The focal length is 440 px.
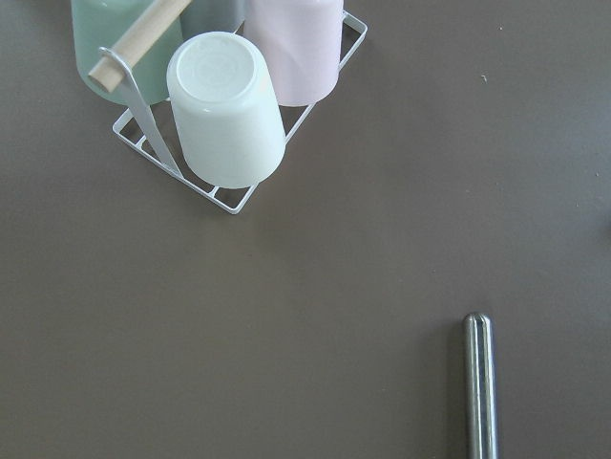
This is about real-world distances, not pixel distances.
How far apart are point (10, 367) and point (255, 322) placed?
199mm

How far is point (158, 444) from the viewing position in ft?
1.162

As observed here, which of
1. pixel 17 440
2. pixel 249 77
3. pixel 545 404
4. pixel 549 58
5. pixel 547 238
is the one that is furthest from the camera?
pixel 549 58

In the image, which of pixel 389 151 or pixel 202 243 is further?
pixel 389 151

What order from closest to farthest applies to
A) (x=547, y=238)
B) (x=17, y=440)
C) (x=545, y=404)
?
(x=17, y=440) < (x=545, y=404) < (x=547, y=238)

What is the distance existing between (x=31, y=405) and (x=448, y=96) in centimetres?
46.1

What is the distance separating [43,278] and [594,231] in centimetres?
50.4

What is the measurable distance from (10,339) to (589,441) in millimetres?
499

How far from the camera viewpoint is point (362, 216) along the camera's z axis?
0.410 meters

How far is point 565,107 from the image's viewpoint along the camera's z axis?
454 millimetres

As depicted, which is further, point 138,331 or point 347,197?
point 347,197

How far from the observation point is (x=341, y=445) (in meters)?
0.367

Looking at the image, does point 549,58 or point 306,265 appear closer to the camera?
point 306,265

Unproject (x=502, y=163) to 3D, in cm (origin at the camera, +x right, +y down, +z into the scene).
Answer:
(19.2, -6.7, 43.4)

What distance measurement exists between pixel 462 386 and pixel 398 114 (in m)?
0.258

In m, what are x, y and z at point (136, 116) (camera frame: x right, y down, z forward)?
(-0.113, -0.077, 0.294)

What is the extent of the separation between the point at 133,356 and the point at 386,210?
0.253 m

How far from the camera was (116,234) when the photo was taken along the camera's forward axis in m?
0.385

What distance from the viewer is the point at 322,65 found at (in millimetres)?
306

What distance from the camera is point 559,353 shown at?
40.1 centimetres

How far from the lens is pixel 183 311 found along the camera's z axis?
1.237 ft

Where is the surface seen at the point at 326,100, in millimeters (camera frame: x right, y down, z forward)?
(19, -127, 430)

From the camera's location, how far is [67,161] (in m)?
0.394
